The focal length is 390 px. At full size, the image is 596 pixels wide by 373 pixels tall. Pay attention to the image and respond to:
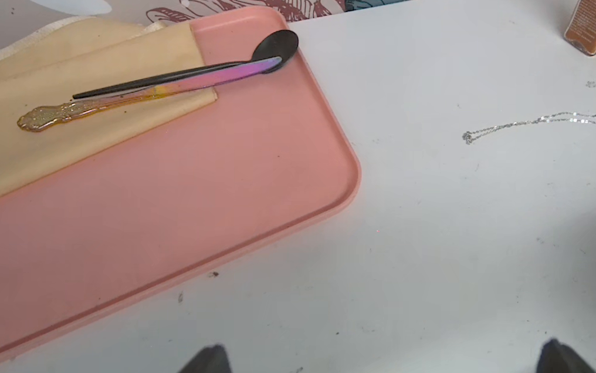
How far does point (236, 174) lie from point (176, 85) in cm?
11.5

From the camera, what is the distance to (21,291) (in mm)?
319

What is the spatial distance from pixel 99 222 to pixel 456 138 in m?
0.29

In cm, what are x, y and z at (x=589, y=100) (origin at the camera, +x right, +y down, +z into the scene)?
(28.8, -7.8, 33.6)

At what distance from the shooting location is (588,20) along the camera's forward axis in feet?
1.13

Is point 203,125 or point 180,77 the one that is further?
point 180,77

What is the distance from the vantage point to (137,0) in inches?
17.22

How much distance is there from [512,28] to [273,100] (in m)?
0.28

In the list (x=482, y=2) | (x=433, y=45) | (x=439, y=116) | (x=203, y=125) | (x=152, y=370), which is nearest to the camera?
(x=152, y=370)

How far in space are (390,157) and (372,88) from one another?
80 millimetres

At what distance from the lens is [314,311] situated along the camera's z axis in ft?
0.92

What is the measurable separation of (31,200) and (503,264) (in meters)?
0.36

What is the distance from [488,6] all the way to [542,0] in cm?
7.2

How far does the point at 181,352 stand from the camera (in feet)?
0.93

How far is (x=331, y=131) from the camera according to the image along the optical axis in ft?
1.16

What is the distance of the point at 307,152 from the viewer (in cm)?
34.6

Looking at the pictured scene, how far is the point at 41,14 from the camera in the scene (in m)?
0.43

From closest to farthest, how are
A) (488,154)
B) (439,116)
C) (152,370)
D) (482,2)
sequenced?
(152,370), (488,154), (439,116), (482,2)

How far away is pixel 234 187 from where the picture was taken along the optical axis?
1.114 feet

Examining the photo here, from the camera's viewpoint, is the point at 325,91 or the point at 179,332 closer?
the point at 179,332

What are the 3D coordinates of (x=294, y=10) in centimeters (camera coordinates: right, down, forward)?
(-0.2, -20.0, 47.0)

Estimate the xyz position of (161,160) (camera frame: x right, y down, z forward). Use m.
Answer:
(-0.109, -0.023, 0.362)

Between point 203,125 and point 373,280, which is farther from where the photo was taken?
point 203,125
